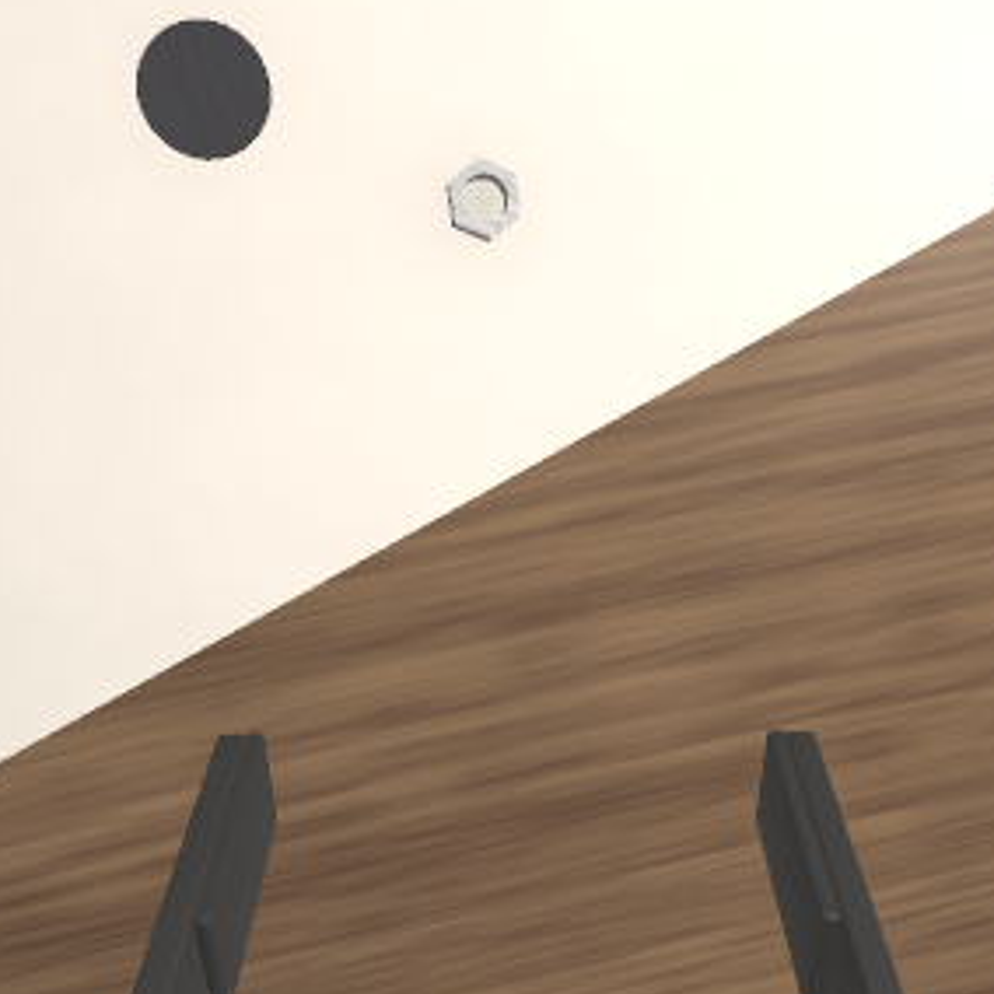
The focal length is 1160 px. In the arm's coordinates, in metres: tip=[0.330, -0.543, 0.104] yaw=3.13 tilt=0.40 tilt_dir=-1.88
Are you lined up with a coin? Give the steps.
Coin: at (204, 89)
Where the gripper would land: (441, 570)
Error right in the picture ≈ -0.043 m
Error up in the picture ≈ 0.093 m
Picture right, in the arm's axes = (cos(yaw), sin(yaw)) = (cos(3.13), sin(3.13)) = (-1.000, 0.012)
Picture up, in the arm's axes = (-sin(yaw), cos(yaw)) = (-0.012, -1.000)
Move = error right · picture right + error up · picture up = -0.043 · (-1.000, 0.012) + 0.093 · (-0.012, -1.000) = (0.042, -0.094) m
Target = tip + move = (0.330, -0.543) + (0.042, -0.094) = (0.372, -0.637) m
Length of the move = √(0.042² + (-0.094)²) = 0.103 m
Lined up (within 0.02 m)? 0.103 ≥ 0.02, so no
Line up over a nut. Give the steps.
Nut: at (502, 183)
Where the gripper would land: (441, 570)
Error right in the picture ≈ 0.012 m
Error up in the picture ≈ 0.076 m
Picture right, in the arm's axes = (cos(yaw), sin(yaw)) = (cos(3.13), sin(3.13)) = (-1.000, 0.012)
Picture up, in the arm's axes = (-sin(yaw), cos(yaw)) = (-0.012, -1.000)
Move = error right · picture right + error up · picture up = 0.012 · (-1.000, 0.012) + 0.076 · (-0.012, -1.000) = (-0.013, -0.076) m
Target = tip + move = (0.330, -0.543) + (-0.013, -0.076) = (0.317, -0.619) m
Length of the move = √((-0.013)² + (-0.076)²) = 0.077 m
Lined up to begin with (within 0.02 m)? 0.077 ≥ 0.02, so no
